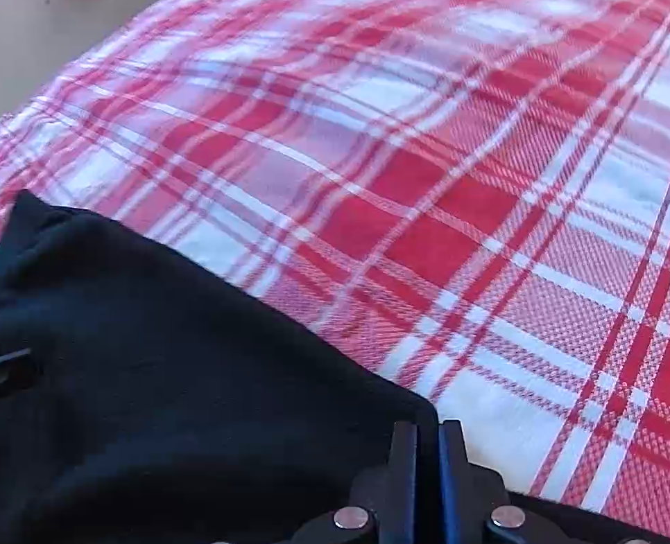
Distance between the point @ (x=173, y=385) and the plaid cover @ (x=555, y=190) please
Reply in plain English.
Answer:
The distance separating the point @ (x=173, y=385) and the plaid cover @ (x=555, y=190) is roughly 20.6 cm.
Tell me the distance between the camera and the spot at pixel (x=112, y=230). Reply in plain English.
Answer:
The spot at pixel (x=112, y=230) lies at roughly 22.6 cm from the camera.
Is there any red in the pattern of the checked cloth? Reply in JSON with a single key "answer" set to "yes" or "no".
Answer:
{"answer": "yes"}
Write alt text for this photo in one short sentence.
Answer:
A gripper holds the edge of a dark piece of fabric over a plaid cloth.
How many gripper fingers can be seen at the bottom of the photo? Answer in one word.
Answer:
Two
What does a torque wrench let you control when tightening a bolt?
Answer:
How much torque is applied
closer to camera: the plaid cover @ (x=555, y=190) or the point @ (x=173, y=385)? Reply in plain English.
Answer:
Depth-wise, of the plaid cover @ (x=555, y=190) and the point @ (x=173, y=385), the nearer is the point @ (x=173, y=385).
